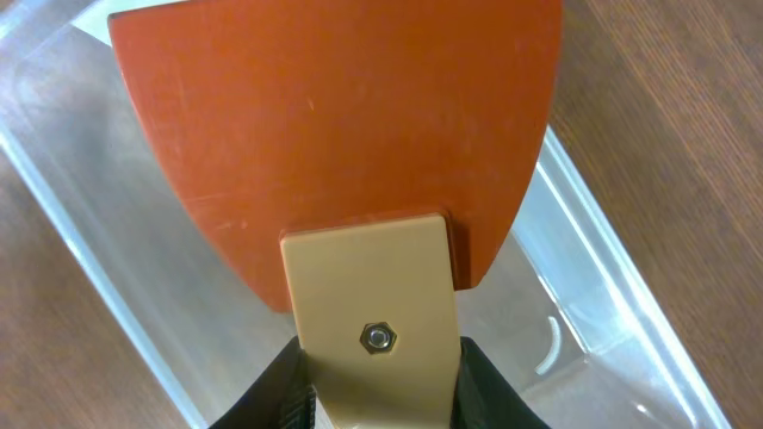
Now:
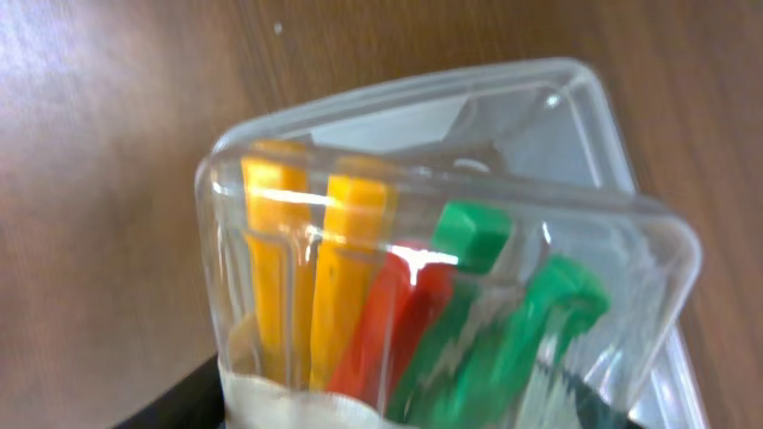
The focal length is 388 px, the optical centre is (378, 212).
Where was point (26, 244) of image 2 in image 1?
out of view
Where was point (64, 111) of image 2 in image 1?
out of view
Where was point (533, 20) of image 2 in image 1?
out of view
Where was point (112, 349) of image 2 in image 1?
[70, 316]
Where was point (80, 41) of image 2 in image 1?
out of view
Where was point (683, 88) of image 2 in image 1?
out of view
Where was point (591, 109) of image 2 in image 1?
out of view
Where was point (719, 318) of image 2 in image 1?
[668, 85]
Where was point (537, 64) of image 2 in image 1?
out of view
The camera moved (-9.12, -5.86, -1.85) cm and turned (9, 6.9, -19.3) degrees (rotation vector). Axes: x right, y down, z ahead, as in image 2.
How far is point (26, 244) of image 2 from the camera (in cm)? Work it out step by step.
In image 1: out of view, so can't triangulate
Depth ≈ 25.2 cm
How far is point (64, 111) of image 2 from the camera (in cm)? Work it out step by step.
In image 1: out of view, so can't triangulate
Depth ≈ 26.2 cm
